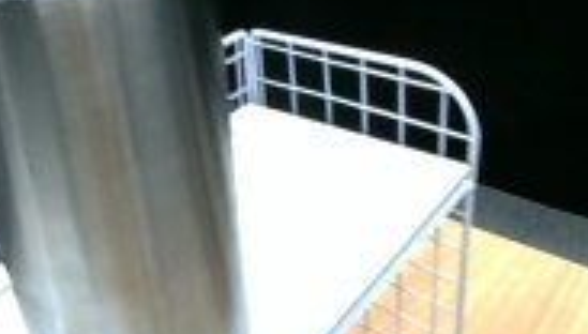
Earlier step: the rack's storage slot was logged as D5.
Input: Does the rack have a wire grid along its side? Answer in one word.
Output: Yes
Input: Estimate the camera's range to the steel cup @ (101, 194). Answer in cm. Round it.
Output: 21 cm
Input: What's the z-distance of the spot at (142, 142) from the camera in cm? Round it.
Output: 20 cm
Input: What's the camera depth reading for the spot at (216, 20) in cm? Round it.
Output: 22 cm
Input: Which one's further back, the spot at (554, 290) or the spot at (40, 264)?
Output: the spot at (554, 290)
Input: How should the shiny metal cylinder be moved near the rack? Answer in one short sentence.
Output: Grip it firmly and move it slowly so it doesn't slip or knock into the rack.
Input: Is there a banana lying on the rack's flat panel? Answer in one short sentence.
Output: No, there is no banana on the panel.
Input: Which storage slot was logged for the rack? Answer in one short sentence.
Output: The rack's storage slot was logged as D5.
